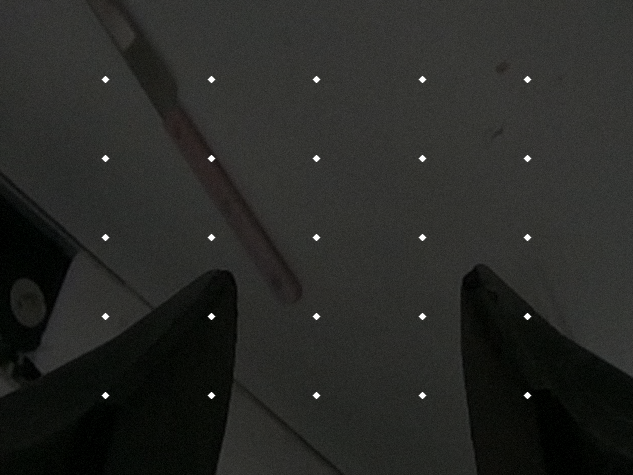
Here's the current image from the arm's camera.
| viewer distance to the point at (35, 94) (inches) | 18.7 |
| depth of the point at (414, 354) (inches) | 14.4 |
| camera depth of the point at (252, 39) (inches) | 15.2 |
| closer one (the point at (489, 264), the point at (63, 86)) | point at (489, 264) |
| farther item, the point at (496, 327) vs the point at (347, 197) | point at (347, 197) |
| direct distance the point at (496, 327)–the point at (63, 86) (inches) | 15.8 |
